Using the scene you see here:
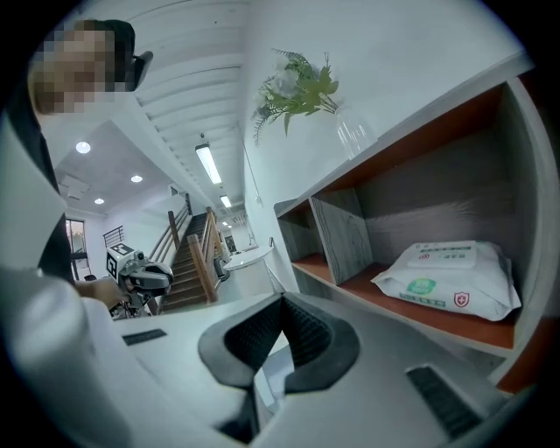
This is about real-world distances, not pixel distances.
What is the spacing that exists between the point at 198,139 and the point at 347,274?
96.10 inches

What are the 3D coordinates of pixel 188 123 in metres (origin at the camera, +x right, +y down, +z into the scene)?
(-1.233, -1.372, 1.280)

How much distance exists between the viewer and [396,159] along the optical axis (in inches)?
5.75

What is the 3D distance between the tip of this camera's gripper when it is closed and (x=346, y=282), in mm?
233

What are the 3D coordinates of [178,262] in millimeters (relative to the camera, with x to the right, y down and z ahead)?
(-2837, 1028, 3067)

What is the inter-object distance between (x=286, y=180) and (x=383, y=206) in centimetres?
53.2

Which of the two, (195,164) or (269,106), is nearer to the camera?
(269,106)

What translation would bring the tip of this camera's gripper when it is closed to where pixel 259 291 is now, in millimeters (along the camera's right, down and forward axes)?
(-186, 544, 1008)

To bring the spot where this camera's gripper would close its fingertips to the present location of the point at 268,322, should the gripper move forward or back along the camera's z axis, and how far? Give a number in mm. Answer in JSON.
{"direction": "back", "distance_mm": 22}

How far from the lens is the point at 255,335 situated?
0.238ft

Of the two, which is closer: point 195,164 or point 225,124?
point 225,124

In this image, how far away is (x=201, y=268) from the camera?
2125mm

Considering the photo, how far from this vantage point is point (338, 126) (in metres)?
0.211

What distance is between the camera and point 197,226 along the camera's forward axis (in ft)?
15.391

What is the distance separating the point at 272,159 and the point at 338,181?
0.706 metres

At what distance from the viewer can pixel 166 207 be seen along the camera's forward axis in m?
3.870

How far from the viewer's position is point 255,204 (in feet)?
6.457

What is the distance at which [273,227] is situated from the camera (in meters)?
1.340

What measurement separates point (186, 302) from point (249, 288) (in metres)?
2.086

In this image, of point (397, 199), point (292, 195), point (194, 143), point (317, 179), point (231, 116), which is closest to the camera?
point (397, 199)

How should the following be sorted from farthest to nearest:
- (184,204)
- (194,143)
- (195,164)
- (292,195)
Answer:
(184,204)
(195,164)
(194,143)
(292,195)

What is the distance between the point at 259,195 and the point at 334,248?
4.613 feet

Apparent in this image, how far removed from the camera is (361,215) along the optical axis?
296 millimetres

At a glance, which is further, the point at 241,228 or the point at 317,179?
the point at 241,228

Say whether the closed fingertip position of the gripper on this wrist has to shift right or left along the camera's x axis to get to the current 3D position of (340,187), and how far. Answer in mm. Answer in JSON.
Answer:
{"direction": "right", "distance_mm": 136}

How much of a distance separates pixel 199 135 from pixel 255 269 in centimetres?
205.7

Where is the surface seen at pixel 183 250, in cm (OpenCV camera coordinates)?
(-302.3, 76.4, 351.2)
